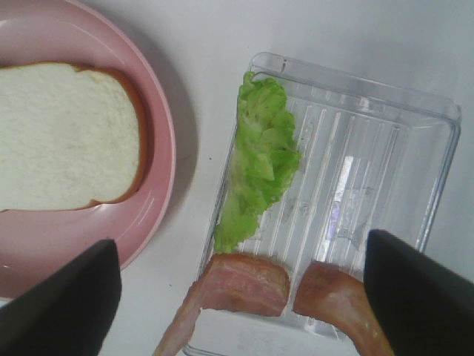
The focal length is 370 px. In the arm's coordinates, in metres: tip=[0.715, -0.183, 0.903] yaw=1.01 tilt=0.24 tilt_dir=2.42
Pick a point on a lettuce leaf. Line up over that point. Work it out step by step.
Lettuce leaf: at (265, 157)
Where the gripper would land: (227, 197)
Error right in the picture ≈ 0.018 m
Error up in the picture ≈ 0.026 m
Picture right, in the arm's axes = (cos(yaw), sin(yaw)) = (cos(1.01), sin(1.01)) = (0.532, 0.847)
Picture up, in the arm's axes = (-sin(yaw), cos(yaw)) = (-0.847, 0.532)
Move = error right × picture right + error up × picture up = 0.018 × (0.532, 0.847) + 0.026 × (-0.847, 0.532) = (-0.012, 0.029) m
Target = tip + move = (0.715, -0.183) + (-0.012, 0.029) = (0.703, -0.154) m
Distance to move = √((-0.012)² + 0.029²) = 0.031 m
Lined up already (within 0.02 m)? 0.031 ≥ 0.02, so no
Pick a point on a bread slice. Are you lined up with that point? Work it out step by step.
Bread slice: at (72, 144)
Where the gripper would land: (227, 197)
Error right in the picture ≈ -0.101 m
Error up in the picture ≈ 0.027 m
Picture right, in the arm's axes = (cos(yaw), sin(yaw)) = (cos(1.01), sin(1.01)) = (0.532, 0.847)
Picture up, in the arm's axes = (-sin(yaw), cos(yaw)) = (-0.847, 0.532)
Move = error right × picture right + error up × picture up = -0.101 × (0.532, 0.847) + 0.027 × (-0.847, 0.532) = (-0.077, -0.071) m
Target = tip + move = (0.715, -0.183) + (-0.077, -0.071) = (0.638, -0.254) m
Distance to move = √((-0.077)² + (-0.071)²) = 0.105 m
Lined up (within 0.02 m)? 0.105 ≥ 0.02, so no
